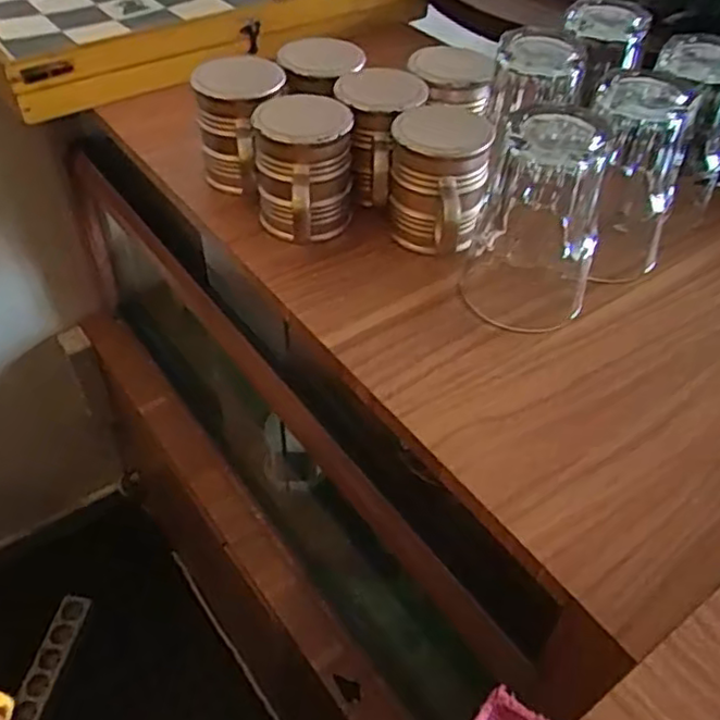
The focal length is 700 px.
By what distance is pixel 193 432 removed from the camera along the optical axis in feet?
3.13

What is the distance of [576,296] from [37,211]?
0.74 meters

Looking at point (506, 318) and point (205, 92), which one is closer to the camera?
point (506, 318)

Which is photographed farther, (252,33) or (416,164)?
(252,33)

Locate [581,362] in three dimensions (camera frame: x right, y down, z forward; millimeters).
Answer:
(146, 2, 462)

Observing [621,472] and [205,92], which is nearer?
[621,472]

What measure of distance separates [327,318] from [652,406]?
21.8cm

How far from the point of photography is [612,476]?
401mm

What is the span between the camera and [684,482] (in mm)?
400

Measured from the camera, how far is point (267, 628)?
1.31 m

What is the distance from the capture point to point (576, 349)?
46.9 centimetres

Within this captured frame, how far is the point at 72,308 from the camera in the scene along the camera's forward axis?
1.08 metres

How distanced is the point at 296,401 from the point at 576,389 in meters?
0.27

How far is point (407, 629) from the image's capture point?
0.77 m

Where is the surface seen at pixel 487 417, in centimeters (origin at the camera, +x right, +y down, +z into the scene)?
(7.8, 3.5, 42.8)

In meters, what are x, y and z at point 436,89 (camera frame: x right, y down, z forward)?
(0.062, -0.217, 0.561)

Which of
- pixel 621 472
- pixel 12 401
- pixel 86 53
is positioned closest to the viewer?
pixel 621 472

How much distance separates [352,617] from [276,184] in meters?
0.50

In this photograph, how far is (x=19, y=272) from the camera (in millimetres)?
984

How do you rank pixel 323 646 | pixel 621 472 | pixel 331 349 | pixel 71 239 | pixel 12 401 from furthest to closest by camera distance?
pixel 12 401, pixel 71 239, pixel 323 646, pixel 331 349, pixel 621 472

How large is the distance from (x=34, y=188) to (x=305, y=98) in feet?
1.72

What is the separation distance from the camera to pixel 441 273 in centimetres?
52.0

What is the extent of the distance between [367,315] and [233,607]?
3.305ft
